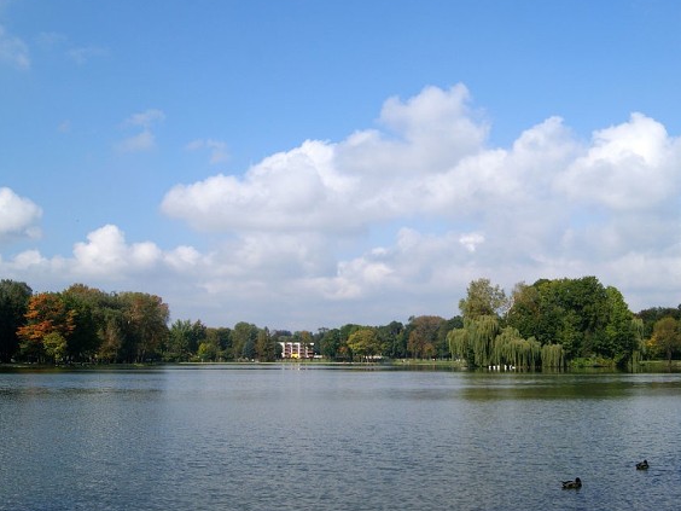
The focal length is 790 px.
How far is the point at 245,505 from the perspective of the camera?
16.8m

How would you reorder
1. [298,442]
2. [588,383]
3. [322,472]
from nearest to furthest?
[322,472] → [298,442] → [588,383]

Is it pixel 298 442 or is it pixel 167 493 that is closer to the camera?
pixel 167 493

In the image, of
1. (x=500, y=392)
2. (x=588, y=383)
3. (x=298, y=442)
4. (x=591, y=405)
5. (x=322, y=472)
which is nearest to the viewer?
(x=322, y=472)

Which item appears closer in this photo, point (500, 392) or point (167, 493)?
point (167, 493)

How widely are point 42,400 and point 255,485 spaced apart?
92.8 ft

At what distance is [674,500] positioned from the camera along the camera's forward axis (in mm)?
16767

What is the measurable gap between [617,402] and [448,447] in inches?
738

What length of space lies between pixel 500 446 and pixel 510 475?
4.88 metres

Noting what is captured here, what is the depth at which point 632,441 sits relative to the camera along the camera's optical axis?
25.5 m

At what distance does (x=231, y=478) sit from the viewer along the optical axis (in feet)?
64.6

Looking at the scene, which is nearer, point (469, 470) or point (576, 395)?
point (469, 470)

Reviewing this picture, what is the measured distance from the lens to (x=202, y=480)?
19591mm

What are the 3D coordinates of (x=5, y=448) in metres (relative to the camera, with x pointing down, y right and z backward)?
(5.88, -10.16, -24.74)

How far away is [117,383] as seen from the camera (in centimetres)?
6522

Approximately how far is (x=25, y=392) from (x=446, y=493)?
3950cm

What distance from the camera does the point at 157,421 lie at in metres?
33.2

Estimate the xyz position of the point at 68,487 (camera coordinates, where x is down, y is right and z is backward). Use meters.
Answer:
(5.40, -6.32, -18.84)

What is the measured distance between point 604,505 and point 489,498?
7.99 ft

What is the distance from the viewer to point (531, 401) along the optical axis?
40.5 meters

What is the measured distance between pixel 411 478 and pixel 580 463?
17.5 feet

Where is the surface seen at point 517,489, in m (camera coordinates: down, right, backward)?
(5.41, 4.09, -17.97)

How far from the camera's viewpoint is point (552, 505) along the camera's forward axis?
16363mm
